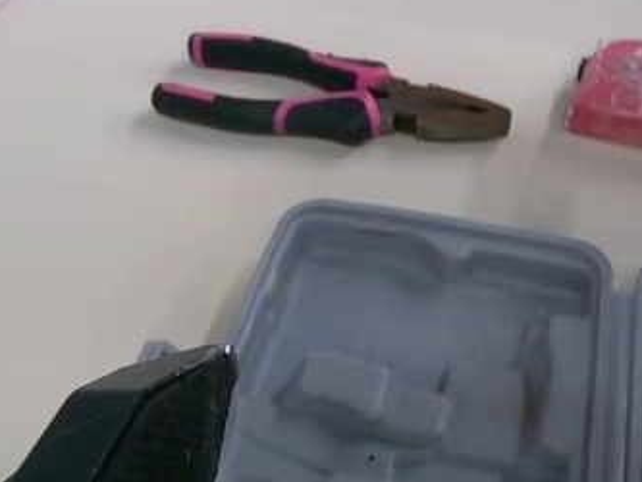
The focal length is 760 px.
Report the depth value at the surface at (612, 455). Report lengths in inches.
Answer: About 8.1 in from the camera.
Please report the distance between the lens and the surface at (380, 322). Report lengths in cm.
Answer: Roughly 26.2 cm.
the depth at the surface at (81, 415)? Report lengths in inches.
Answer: Looks like 2.9 in.
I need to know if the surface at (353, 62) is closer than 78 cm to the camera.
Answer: Yes.
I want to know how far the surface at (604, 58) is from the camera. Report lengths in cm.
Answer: 34.3 cm or so.
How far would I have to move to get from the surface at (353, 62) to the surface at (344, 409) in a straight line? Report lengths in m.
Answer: Around 0.175 m, point to point.
